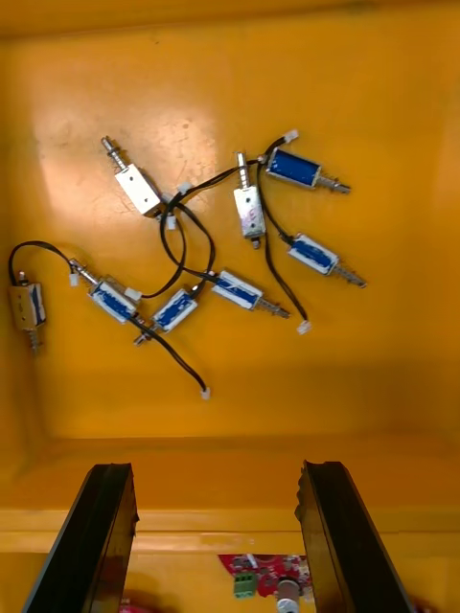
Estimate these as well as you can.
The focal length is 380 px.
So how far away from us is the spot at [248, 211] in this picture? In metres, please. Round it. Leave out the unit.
0.22

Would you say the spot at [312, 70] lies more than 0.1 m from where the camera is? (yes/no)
yes

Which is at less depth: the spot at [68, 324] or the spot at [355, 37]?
spot at [355, 37]

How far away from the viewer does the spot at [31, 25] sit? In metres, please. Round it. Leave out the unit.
0.21

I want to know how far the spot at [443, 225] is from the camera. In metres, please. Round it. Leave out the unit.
0.23

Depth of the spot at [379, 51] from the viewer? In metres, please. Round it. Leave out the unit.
0.21

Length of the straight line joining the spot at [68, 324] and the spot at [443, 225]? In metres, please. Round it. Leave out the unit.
0.25

